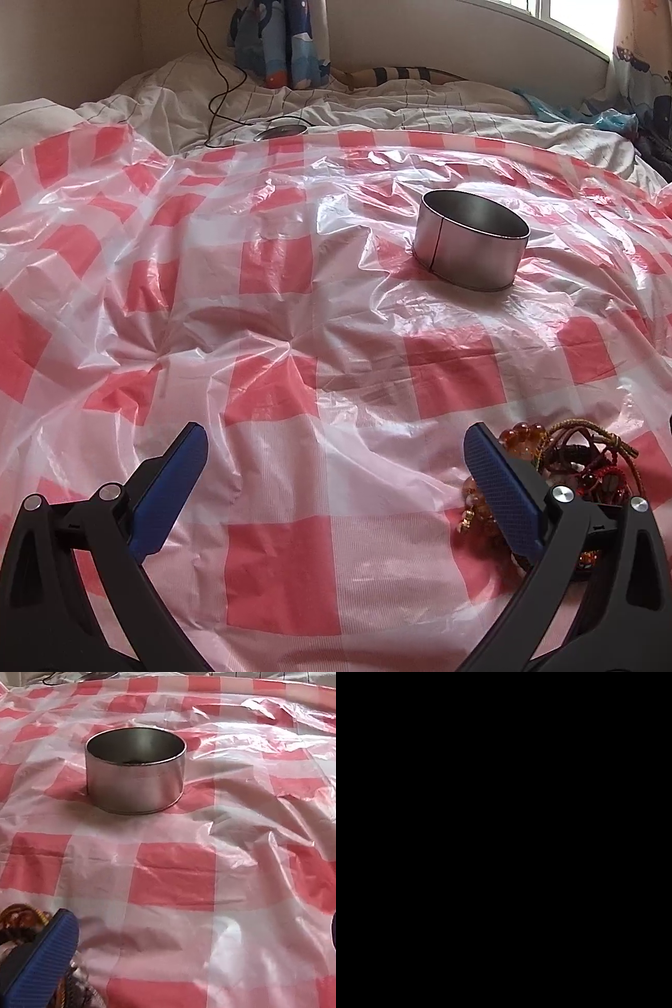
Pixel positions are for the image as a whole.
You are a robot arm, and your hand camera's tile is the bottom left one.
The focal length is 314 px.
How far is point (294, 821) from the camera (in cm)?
24.8
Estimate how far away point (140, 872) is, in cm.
21.5
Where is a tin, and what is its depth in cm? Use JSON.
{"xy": [134, 776], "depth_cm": 26.0}
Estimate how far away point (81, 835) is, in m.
0.238
